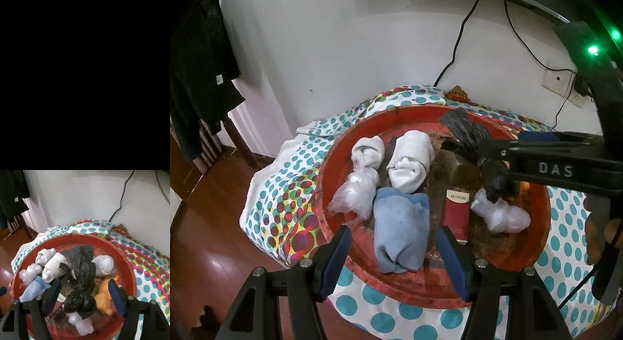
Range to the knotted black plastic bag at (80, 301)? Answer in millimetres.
116
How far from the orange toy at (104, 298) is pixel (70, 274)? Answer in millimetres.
80
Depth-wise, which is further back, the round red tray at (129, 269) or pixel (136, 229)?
pixel (136, 229)
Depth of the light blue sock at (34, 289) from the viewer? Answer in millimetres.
165
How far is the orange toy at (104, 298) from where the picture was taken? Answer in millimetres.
140
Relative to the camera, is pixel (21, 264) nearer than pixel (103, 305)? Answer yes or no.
no
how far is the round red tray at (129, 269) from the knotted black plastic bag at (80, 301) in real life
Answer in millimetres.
138
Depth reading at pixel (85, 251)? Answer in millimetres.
175
